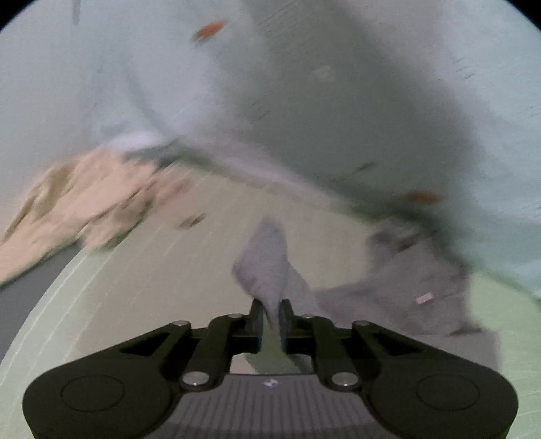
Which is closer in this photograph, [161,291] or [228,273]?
[161,291]

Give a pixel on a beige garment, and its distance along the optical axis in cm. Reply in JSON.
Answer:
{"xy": [78, 206], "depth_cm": 28.4}

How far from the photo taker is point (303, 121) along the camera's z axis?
37.5 centimetres

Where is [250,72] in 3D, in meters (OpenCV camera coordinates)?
(-0.030, -0.279, 0.344)

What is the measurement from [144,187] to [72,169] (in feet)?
0.490

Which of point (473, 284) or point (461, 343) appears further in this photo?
point (473, 284)

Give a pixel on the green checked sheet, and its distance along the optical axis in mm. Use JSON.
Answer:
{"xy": [142, 270], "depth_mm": 284}

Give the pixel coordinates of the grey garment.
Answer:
[267, 260]

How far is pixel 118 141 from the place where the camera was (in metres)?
0.411

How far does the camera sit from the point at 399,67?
0.809ft

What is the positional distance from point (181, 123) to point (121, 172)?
15.8cm

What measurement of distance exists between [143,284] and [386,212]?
419 millimetres

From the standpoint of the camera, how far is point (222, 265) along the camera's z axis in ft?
1.043

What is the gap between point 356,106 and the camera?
0.317 meters

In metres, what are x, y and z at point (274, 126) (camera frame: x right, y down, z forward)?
(0.009, -0.201, 0.403)

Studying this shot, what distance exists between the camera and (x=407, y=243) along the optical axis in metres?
0.356

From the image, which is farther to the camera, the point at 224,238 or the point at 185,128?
the point at 185,128

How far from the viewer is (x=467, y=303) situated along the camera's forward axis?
0.363 meters

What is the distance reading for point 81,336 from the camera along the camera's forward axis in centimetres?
20.3

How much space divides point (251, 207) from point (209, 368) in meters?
0.361
